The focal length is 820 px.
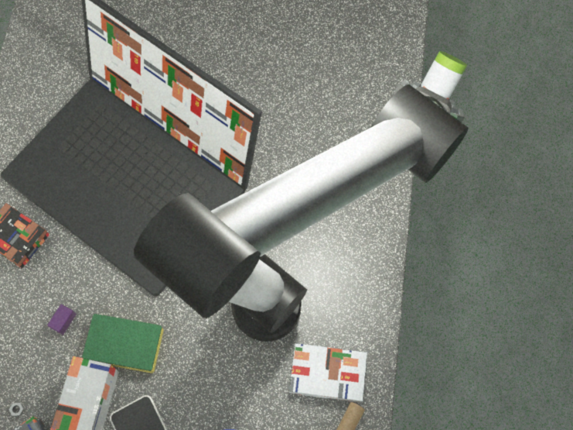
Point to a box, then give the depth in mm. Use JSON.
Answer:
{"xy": [328, 373], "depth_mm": 1294}

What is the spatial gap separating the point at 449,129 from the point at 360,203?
428mm

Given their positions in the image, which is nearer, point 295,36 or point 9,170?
point 9,170

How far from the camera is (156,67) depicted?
4.297 ft

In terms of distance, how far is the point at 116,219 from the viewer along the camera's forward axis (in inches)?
54.67

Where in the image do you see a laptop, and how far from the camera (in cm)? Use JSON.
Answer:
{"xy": [135, 142], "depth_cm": 143.7}

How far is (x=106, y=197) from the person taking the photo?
140.2cm

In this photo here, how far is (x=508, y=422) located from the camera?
2059 mm

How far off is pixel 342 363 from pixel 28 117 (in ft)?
2.328

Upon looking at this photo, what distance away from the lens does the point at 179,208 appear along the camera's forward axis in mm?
802

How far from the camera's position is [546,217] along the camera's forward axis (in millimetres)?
2246

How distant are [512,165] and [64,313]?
142.6 centimetres

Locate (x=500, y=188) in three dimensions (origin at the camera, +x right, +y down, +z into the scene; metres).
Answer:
(0.596, -0.073, 2.274)

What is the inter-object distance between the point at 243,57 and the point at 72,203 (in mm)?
412

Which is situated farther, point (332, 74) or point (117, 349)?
point (332, 74)

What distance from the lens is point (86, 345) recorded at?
130.0cm

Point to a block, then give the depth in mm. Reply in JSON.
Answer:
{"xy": [62, 319], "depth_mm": 1315}

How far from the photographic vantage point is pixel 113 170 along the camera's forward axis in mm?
1418

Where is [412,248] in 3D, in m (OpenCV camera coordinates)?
(0.341, 0.090, 2.212)

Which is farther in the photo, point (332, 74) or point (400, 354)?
point (400, 354)
